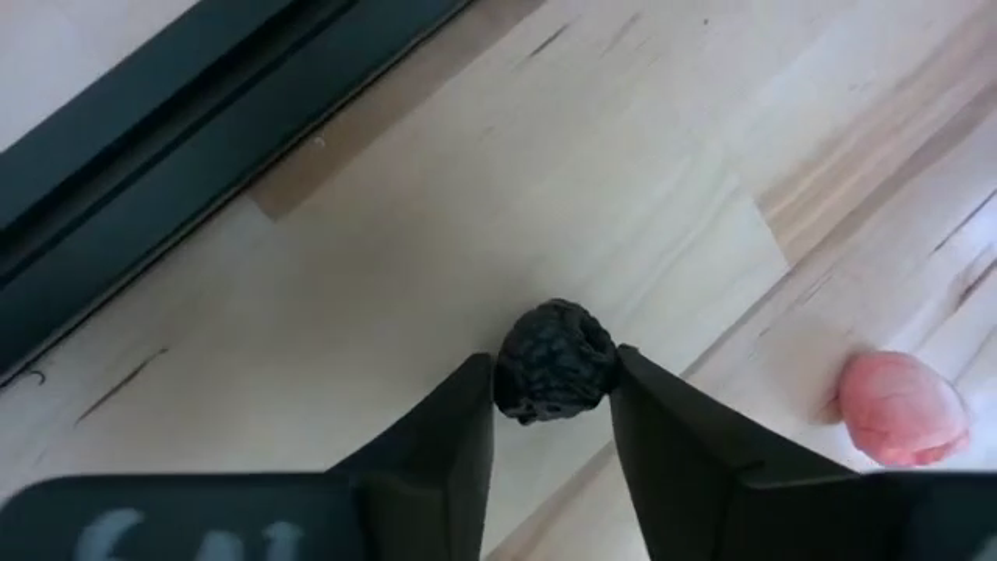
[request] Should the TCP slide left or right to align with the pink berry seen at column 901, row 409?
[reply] right
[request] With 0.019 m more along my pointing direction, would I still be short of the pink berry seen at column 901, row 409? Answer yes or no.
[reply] no
